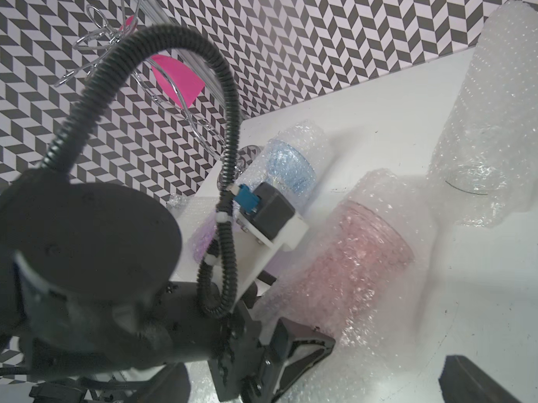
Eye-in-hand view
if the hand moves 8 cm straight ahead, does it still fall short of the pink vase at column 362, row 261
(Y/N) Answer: Y
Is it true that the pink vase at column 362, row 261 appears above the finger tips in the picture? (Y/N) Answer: Y
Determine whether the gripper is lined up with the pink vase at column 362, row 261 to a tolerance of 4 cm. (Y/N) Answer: N
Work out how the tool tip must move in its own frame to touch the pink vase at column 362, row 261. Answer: right 6.4 cm, down 4.9 cm, forward 13.6 cm
